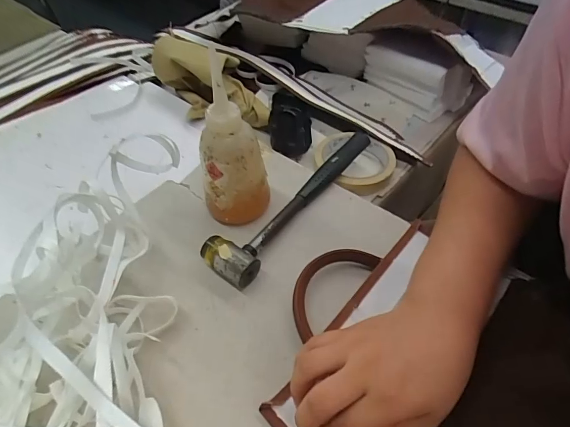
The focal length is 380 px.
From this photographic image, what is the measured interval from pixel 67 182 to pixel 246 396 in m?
0.322

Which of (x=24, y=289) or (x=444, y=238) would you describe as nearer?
(x=24, y=289)

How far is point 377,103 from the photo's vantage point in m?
0.547

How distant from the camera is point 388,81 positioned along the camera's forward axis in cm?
52.8

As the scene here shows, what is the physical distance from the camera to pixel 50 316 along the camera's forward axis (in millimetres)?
282

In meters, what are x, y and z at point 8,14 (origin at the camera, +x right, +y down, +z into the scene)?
(-0.521, -0.376, 0.726)

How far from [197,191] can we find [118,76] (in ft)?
0.905

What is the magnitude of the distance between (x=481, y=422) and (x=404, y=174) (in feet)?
0.915

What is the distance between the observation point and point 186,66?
0.498 metres

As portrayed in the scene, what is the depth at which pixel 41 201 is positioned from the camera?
42.6 centimetres

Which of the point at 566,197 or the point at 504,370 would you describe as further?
the point at 504,370

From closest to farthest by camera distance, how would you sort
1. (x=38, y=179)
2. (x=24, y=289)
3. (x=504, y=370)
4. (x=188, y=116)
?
(x=24, y=289) → (x=504, y=370) → (x=38, y=179) → (x=188, y=116)

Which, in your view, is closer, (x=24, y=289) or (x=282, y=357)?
(x=24, y=289)

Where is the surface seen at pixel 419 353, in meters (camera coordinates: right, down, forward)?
(0.088, 0.092, 0.251)

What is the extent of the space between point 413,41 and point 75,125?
1.476 feet

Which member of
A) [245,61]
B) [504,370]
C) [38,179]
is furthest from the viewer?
[245,61]

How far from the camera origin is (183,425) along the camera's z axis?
28.2 centimetres

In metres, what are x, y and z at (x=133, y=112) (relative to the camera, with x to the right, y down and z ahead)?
(-0.198, -0.132, 0.504)

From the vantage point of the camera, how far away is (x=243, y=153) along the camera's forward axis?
33.6 centimetres

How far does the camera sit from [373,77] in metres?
0.544

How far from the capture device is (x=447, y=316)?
0.265 meters

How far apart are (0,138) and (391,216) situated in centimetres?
48.4

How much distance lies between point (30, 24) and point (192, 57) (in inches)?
17.95
